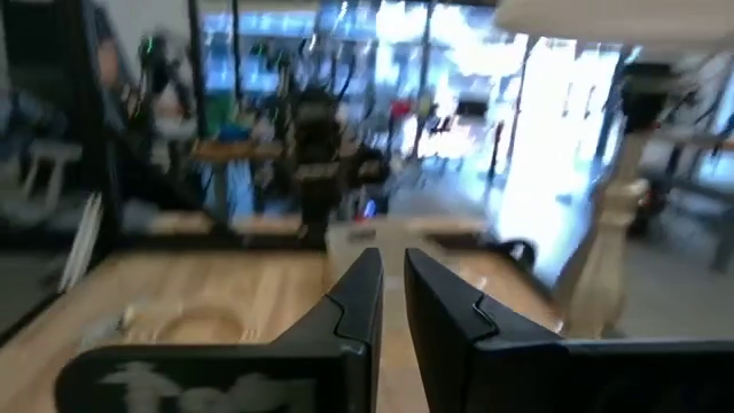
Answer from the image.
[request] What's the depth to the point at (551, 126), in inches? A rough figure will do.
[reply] 172 inches.
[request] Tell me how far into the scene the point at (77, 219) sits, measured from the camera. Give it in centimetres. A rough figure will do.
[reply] 61 centimetres.
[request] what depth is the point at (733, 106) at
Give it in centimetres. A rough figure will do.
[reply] 289 centimetres.
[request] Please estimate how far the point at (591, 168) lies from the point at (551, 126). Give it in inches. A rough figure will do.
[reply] 26 inches.
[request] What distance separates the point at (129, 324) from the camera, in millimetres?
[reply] 478 millimetres.
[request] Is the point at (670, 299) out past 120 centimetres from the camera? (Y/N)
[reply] Y.
